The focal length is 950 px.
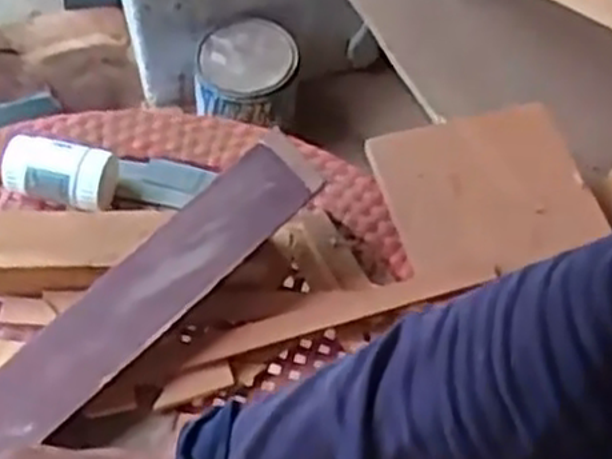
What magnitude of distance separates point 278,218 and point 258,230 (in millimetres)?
17

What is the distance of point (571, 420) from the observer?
37.7 centimetres

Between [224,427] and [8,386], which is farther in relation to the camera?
[8,386]

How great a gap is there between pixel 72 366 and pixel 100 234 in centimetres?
10.0

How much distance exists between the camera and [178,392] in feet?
2.114

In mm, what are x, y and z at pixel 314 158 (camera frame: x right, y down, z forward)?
(6, -57, 755)

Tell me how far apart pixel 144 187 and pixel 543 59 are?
42.7 cm

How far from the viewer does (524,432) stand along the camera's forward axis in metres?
0.384

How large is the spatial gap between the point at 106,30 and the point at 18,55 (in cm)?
17.7

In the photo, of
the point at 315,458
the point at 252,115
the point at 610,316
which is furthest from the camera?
the point at 252,115

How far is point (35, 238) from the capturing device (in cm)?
66.4

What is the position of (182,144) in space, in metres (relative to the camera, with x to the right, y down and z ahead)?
(-0.099, -0.067, 0.754)

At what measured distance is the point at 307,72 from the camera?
5.708ft

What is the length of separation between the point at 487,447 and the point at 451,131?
0.414 m

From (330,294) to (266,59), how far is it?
33.83 inches

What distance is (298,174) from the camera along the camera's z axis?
0.659 meters

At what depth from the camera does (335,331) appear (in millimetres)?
667

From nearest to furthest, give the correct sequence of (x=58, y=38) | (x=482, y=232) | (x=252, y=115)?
(x=482, y=232) → (x=252, y=115) → (x=58, y=38)

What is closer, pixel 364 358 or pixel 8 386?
pixel 364 358

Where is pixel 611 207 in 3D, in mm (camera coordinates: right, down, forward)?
(235, -17, 732)

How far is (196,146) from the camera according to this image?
29.66 inches

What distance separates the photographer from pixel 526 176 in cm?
73.3

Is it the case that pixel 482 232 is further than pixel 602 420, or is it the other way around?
pixel 482 232
